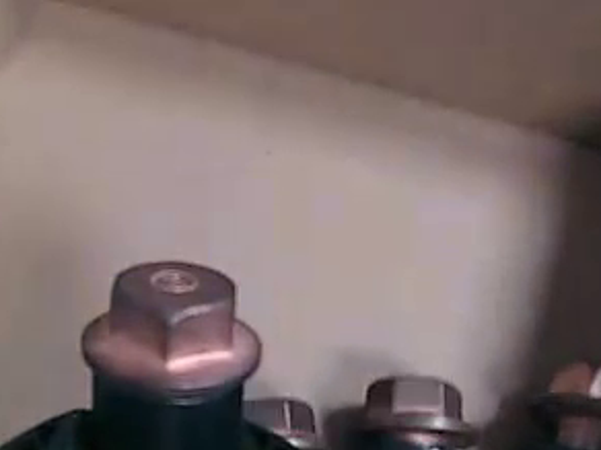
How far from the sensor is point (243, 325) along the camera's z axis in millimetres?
123

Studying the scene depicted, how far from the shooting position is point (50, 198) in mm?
201

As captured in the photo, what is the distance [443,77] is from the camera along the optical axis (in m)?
0.206

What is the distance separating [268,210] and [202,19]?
0.046m

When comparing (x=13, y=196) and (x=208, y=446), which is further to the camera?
(x=13, y=196)

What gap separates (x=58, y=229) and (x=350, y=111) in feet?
0.233

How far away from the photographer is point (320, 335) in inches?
7.42

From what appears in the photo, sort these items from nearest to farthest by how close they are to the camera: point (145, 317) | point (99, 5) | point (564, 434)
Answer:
1. point (145, 317)
2. point (564, 434)
3. point (99, 5)

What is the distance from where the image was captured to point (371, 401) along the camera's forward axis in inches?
6.52

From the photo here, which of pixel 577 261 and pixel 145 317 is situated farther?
pixel 577 261

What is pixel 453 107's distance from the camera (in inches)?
8.40

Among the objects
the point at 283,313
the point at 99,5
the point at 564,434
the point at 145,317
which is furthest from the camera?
the point at 99,5

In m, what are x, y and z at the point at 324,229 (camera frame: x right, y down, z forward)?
(0.005, 0.001, 0.201)

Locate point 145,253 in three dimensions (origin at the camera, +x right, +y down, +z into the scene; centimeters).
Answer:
(-3.3, 0.6, 19.6)

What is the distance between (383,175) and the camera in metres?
0.208

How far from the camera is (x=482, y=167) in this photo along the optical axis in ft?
0.691

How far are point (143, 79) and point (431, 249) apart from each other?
0.077 m

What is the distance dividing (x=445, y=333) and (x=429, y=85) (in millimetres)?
55

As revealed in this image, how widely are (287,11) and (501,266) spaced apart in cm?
7.0

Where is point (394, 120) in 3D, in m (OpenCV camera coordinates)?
(0.021, -0.023, 0.215)

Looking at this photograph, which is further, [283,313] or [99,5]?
[99,5]

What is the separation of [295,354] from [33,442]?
2.99 inches

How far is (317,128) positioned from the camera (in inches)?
8.40
